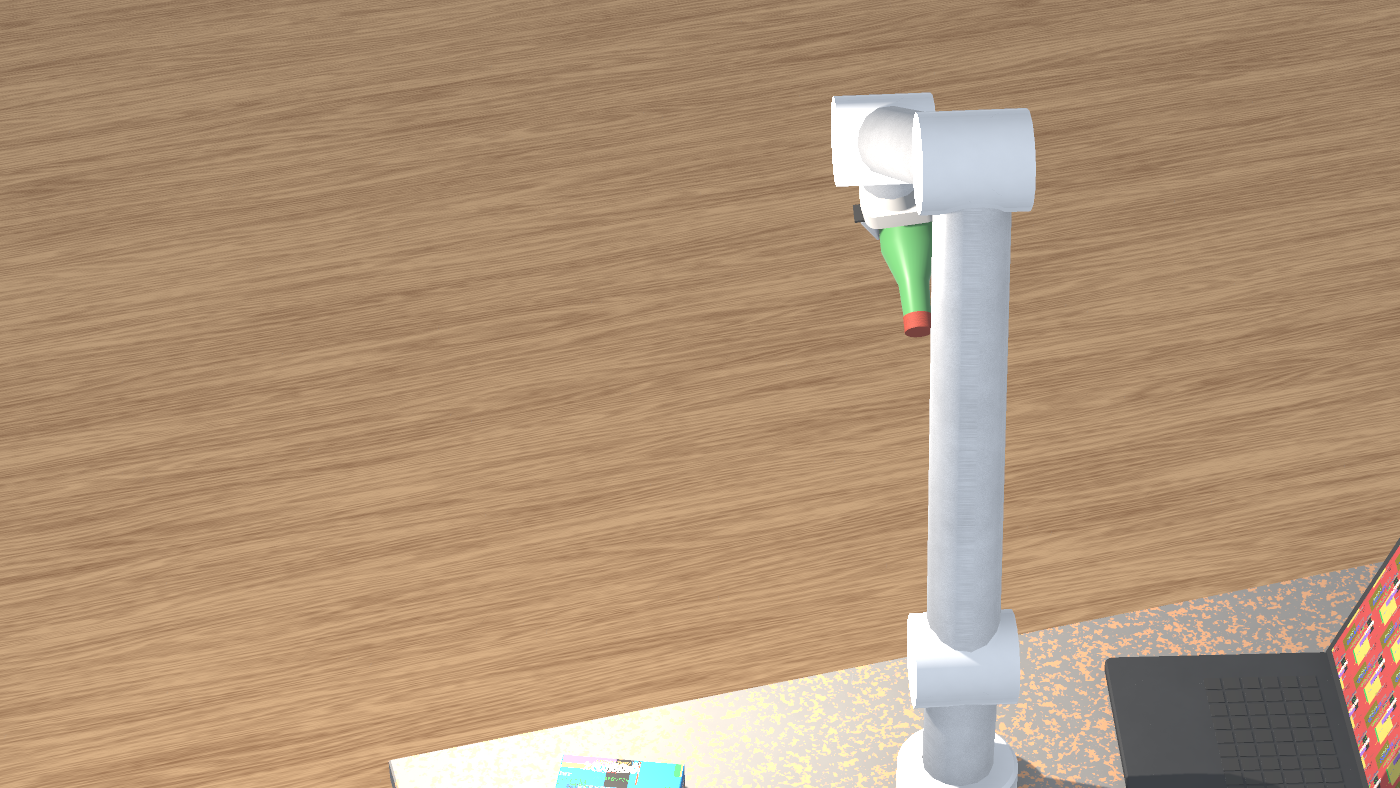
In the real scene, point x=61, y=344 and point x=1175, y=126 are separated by 1.93 m, point to point.
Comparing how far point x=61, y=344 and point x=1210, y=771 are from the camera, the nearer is point x=1210, y=771.
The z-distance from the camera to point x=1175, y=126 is 5.36 m.
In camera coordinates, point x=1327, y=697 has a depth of 3.05 m.
